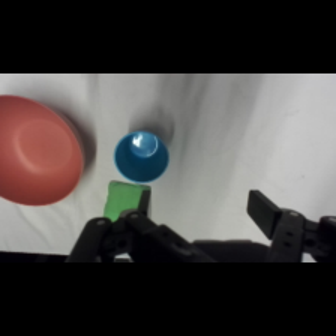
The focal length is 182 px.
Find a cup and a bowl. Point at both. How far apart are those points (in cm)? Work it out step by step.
Cup: pixel (141, 157), depth ≈ 34.1 cm
Bowl: pixel (37, 159), depth ≈ 32.8 cm
Difference across the image ≈ 18.5 cm
Depth difference = 34.1 - 32.8 = 1.3 cm
Straight-line distance = √(difference across the image² + depth difference²) = √(18.5² + 1.3²) = 18.5 cm
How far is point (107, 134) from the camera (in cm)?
32.4
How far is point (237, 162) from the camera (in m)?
0.360
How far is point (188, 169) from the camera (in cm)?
35.8
